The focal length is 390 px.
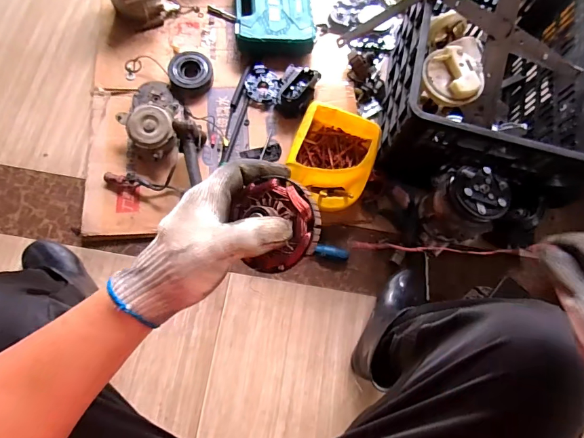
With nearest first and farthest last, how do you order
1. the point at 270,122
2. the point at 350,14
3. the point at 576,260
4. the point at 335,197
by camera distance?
the point at 576,260, the point at 335,197, the point at 270,122, the point at 350,14

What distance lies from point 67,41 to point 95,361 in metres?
1.02

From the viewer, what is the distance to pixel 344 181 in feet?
2.72

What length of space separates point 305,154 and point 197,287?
25.77 inches

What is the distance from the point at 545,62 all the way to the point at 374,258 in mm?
513

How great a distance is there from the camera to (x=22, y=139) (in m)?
0.92

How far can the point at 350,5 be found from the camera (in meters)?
1.06

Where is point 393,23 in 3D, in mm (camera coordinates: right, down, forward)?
(282, -542, 1052)

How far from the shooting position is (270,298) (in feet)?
2.72

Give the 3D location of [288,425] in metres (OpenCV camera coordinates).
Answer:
(-0.006, 0.400, 0.764)

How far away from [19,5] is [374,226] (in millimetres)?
1131

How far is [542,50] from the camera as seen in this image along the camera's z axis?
736mm

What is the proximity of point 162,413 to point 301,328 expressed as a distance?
30.9 centimetres

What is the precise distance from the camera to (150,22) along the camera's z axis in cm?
101.4

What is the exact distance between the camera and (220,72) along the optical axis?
100.0cm

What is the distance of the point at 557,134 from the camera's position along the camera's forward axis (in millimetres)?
777

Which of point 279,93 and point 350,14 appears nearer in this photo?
point 279,93

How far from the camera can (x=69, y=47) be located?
1.00 metres

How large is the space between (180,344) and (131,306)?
0.54 metres

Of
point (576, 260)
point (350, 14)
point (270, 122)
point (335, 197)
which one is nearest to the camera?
point (576, 260)

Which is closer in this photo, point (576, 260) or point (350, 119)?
point (576, 260)

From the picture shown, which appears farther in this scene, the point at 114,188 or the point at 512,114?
the point at 512,114

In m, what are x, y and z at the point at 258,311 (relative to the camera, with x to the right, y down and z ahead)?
(-0.071, 0.194, 0.821)
